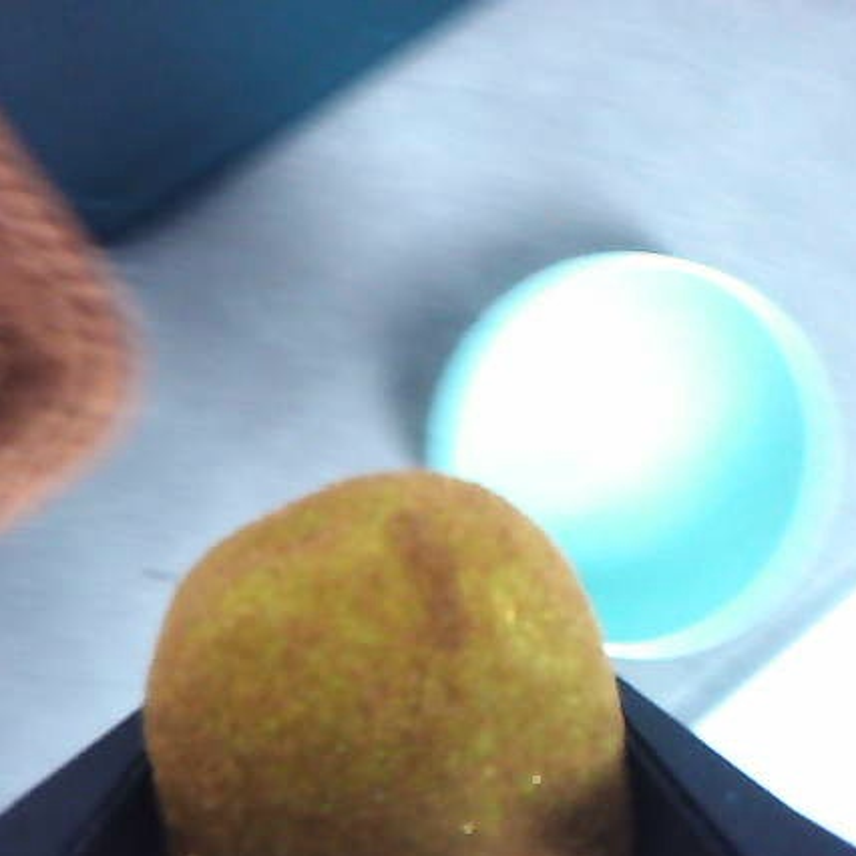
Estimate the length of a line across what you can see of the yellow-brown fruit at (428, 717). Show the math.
Real span: about 5.0 cm
Edge pixels: (143, 717), (621, 717)
Apparent span = 621 - 143 = 478 px
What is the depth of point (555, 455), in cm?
32.2
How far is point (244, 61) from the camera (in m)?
0.308
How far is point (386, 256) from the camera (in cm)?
31.8
